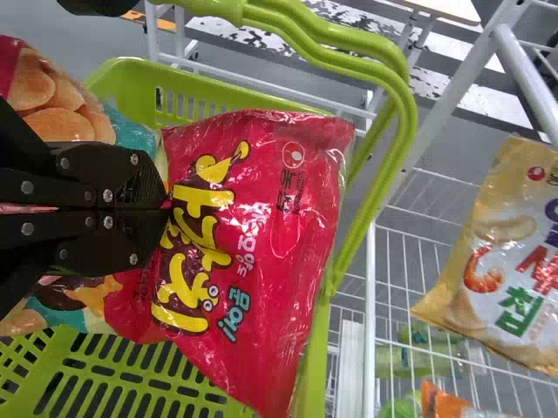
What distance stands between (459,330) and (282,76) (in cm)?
172.5

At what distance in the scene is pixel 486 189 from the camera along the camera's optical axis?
400mm

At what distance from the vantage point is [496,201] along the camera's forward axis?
38.7 centimetres

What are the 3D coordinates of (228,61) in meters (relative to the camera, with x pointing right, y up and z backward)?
(-0.294, 0.795, -1.863)

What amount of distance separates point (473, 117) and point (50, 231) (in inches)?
93.83

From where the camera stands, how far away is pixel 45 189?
0.329 feet

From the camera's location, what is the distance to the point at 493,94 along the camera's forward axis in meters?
2.31

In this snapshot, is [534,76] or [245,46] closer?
[534,76]

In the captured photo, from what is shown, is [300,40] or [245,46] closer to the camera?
[300,40]

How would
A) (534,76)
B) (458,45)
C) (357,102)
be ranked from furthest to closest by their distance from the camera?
(458,45) > (357,102) > (534,76)

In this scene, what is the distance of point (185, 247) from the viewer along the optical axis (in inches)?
6.83

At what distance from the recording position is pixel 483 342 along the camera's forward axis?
38.5 cm

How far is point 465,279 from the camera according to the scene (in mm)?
388

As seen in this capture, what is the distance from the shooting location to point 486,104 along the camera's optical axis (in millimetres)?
2204

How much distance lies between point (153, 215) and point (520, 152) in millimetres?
390

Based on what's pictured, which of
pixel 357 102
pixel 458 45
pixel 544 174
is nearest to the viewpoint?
pixel 544 174

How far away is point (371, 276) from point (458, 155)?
1.63m

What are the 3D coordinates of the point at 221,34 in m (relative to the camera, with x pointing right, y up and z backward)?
(-0.365, 1.024, -2.019)

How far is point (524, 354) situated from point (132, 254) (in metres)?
0.43

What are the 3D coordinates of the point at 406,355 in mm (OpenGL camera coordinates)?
(209, -252, -576)

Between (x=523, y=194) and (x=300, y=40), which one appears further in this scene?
(x=523, y=194)

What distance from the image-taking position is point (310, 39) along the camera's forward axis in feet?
0.50

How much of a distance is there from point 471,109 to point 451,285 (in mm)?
2109
